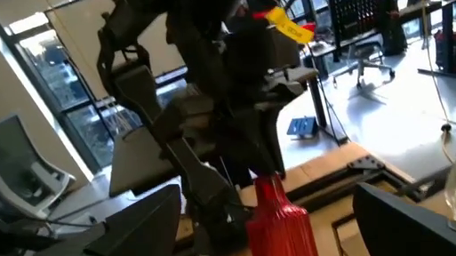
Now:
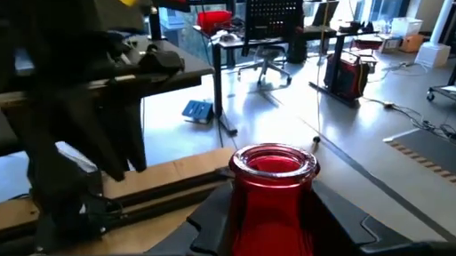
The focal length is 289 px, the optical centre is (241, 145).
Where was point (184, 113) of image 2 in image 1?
[289, 132]
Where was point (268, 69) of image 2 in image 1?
[365, 69]
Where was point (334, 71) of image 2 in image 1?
[448, 48]
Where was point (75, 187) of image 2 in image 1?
[221, 195]
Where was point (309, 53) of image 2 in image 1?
[409, 40]
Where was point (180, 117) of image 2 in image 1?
[287, 137]
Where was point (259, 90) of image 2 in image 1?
[360, 92]
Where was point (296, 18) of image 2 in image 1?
[387, 3]
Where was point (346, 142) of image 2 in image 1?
out of view
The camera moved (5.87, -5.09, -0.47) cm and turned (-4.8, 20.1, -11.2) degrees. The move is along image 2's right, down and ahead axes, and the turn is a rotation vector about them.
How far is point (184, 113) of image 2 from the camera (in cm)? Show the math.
Same point in image 1: (289, 132)
Lens distortion: small
Without the rotation = (289, 132) rotated by (4.8, -20.1, 11.2) degrees = (191, 107)
Shift in x = 191 - 184 = 7 px, too small to triangulate
Depth by eye ≈ 265.7 cm
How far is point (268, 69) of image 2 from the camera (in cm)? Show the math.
Same point in image 1: (365, 69)
Lens distortion: small
Without the rotation = (365, 69) rotated by (4.8, -20.1, 11.2) degrees = (272, 65)
Shift in x = 272 - 268 = 4 px, too small to triangulate
Depth by eye ≈ 382.0 cm
